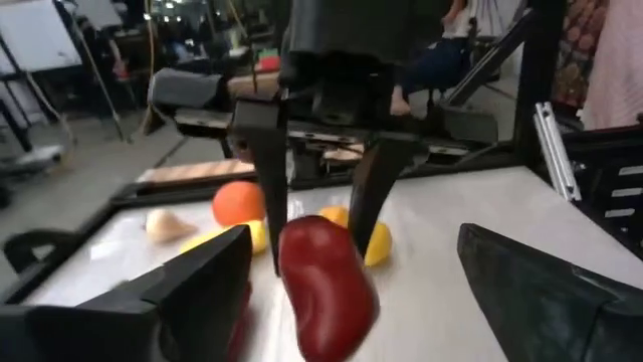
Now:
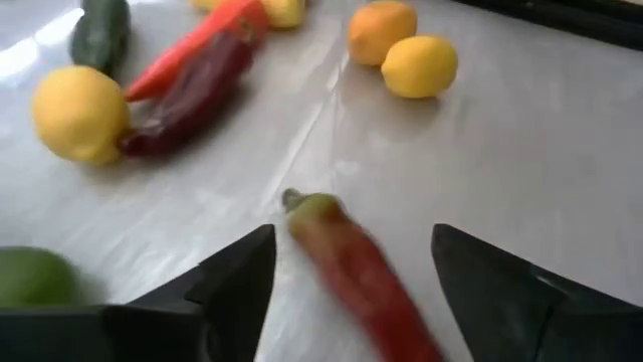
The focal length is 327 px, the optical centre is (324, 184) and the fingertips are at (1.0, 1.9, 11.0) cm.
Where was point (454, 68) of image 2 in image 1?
[390, 234]
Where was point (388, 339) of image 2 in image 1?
out of view
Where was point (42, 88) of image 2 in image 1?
out of view
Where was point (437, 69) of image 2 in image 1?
[381, 239]
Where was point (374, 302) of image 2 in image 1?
out of view
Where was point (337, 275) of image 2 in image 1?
out of view
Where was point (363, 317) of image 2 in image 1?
out of view
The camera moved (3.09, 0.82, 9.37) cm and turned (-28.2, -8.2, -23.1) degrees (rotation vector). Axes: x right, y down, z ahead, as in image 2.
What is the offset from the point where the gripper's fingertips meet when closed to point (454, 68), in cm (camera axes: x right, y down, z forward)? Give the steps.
In image 1: (390, 234)
Lens distortion: small
With the camera's turn undone = (390, 234) rotated by (28.2, 8.2, 23.1) degrees = (450, 106)
Disparity in y = 106 − 68 = 38 px
Pixels from centre = 106 − 184 = -78 px
Depth = (focal length × move down − pixels from centre × move ahead) / disparity = (327 × 0.82 − (-78) × 9.37) / 38 = (268.14 − (-730.86)) / 38 = 999 / 38 = 26.3 cm
Right of the camera = (x − centre x) × depth / focal length = (454 − 324) × 26.3 / 327 = 10.5 cm
Down from the camera = (y − centre y) × depth / focal length = (68 − 184) × 26.3 / 327 = -9.3 cm
Offset = (right, down, depth) − fingertips = (10.5, -9.3, 26.3) − (1.0, 1.9, 11.0) = (9.5, -11.2, 15.3) cm
Between the fingers? no
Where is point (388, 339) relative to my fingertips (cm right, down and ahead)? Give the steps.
In image 1: out of view, so can't triangulate
Estimated depth ≈ 16.0 cm
Right of the camera = (x − centre x) × depth / focal length = (388 − 324) × 16.0 / 327 = 3.1 cm
Down from the camera = (y − centre y) × depth / focal length = (339 − 184) × 16.0 / 327 = 7.6 cm
Offset = (right, down, depth) − fingertips = (3.1, 7.6, 16.0) − (1.0, 1.9, 11.0) = (2.1, 5.7, 5.0) cm
Between the fingers? no
